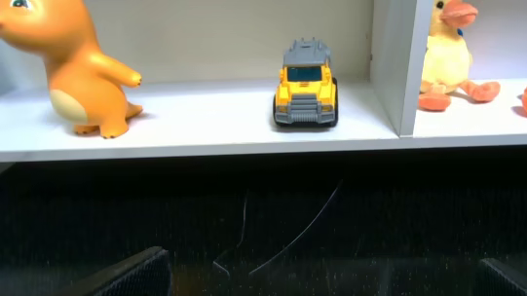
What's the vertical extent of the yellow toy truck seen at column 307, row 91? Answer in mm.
66 millimeters.
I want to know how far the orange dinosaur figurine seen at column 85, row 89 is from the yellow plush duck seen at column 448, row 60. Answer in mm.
359 millimeters.
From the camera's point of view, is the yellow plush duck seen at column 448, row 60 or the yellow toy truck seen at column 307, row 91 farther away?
The yellow plush duck.
